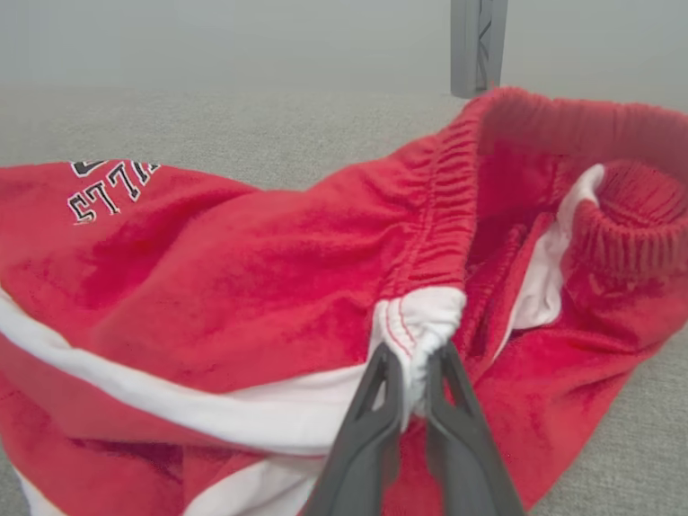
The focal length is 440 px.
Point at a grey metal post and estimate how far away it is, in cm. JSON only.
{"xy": [480, 25], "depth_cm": 54.6}
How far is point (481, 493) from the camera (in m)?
0.062
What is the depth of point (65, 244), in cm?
17.1
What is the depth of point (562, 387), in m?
0.134
